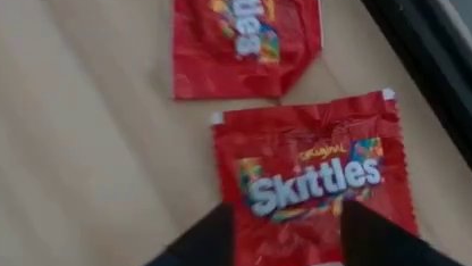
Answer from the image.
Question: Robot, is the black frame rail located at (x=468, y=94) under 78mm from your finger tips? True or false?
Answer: false

